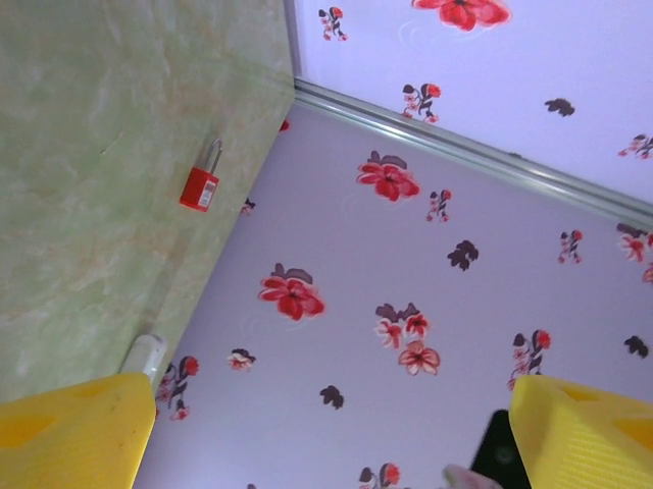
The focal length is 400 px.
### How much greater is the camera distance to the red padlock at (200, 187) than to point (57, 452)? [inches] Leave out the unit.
15.7

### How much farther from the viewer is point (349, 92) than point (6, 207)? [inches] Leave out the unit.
19.1

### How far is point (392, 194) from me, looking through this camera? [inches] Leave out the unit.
29.1

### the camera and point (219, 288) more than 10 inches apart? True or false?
true

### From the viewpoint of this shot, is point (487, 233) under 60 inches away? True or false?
true

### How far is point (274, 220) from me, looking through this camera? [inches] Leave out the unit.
28.7

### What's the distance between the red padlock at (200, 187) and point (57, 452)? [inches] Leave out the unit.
16.6

